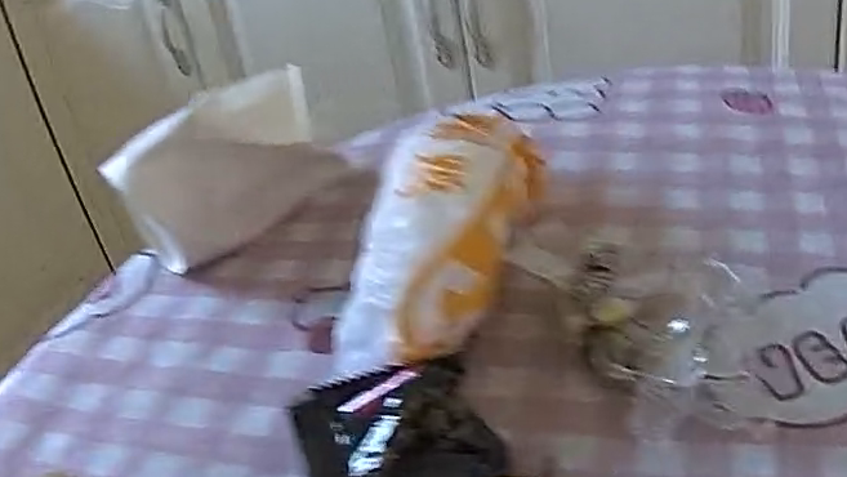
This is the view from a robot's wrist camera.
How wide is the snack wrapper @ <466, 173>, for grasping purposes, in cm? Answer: 4.1 cm
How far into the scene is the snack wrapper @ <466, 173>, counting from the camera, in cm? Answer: 22.9 cm
